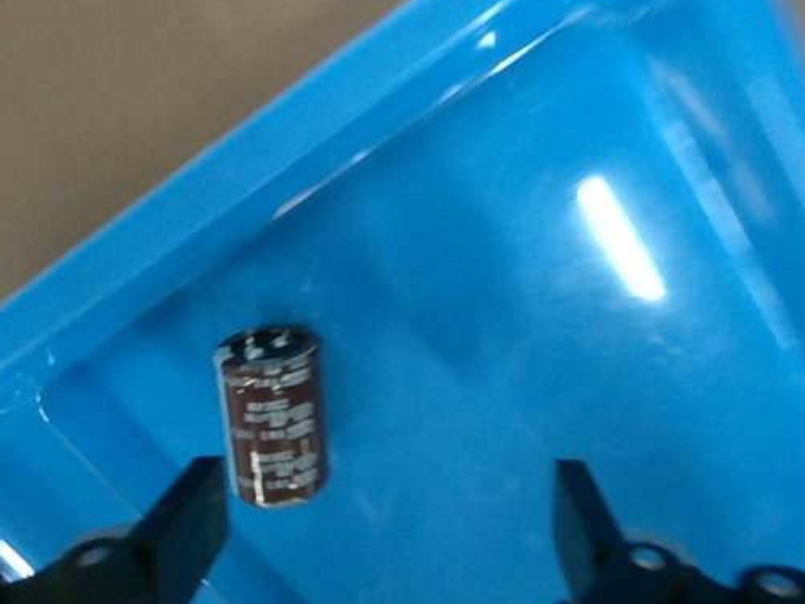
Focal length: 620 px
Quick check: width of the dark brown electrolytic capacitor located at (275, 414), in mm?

Looks like 27 mm.

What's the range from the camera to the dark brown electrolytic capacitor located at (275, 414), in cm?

That's 16.8 cm.

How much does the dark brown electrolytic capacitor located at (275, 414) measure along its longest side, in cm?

It's about 5.2 cm long.

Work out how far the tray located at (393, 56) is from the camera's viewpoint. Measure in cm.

13.9 cm from the camera.

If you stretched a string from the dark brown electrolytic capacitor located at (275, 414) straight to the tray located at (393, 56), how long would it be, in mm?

About 98 mm.

